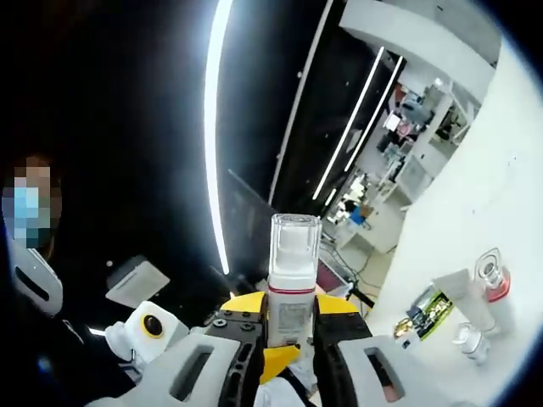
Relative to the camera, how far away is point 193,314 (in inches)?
143.35

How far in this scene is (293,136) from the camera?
336.0cm

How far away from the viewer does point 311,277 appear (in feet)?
0.304

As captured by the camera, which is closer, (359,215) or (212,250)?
(359,215)

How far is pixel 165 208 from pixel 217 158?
1.037 meters

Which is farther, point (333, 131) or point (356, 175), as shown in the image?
point (356, 175)

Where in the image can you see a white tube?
(465, 301)

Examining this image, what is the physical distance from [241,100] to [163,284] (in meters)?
3.203

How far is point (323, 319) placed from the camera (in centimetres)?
7.7

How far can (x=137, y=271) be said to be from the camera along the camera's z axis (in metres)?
1.780

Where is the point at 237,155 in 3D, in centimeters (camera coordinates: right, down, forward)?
(-71.1, -88.6, 271.1)

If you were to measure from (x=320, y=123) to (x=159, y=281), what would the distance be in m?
4.502

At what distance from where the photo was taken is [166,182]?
76.12 inches

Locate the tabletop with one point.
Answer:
[475,203]

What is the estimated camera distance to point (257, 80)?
76.41 inches

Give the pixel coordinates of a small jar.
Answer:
(468,339)

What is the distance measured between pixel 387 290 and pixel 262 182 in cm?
337.9

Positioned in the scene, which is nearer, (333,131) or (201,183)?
(201,183)

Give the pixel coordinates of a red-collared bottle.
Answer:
[495, 280]

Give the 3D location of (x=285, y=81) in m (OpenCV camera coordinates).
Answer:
(0.047, -1.991, 2.234)

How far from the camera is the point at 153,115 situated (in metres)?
1.308
